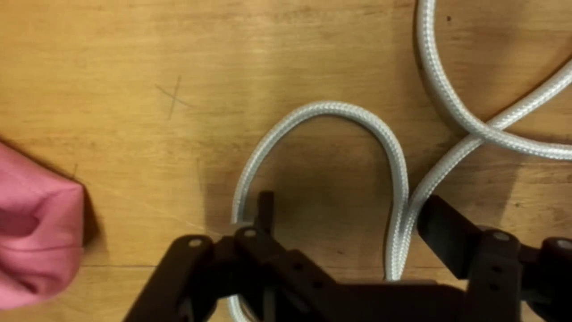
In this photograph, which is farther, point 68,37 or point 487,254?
point 68,37

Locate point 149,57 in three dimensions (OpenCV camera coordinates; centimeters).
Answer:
(-5.8, -4.4, 13.8)

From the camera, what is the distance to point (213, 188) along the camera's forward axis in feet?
0.529

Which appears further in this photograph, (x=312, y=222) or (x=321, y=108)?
(x=312, y=222)

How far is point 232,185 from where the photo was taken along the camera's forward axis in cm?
16.1

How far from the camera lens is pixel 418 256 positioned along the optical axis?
0.571 feet

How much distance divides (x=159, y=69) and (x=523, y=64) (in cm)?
15.2

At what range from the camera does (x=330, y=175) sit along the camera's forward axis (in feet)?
0.516

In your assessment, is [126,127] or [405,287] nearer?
[405,287]

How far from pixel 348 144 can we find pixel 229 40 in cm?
6.9

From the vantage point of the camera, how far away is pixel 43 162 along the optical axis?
0.157 m

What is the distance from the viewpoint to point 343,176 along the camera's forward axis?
15.7 centimetres

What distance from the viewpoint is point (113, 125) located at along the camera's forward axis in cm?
15.0

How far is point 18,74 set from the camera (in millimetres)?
142

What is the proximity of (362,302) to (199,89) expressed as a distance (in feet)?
0.353

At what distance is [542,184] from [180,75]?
174 mm

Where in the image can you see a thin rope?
(333,108)

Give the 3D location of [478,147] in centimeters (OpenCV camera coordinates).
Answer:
(8.7, -0.7, 15.0)
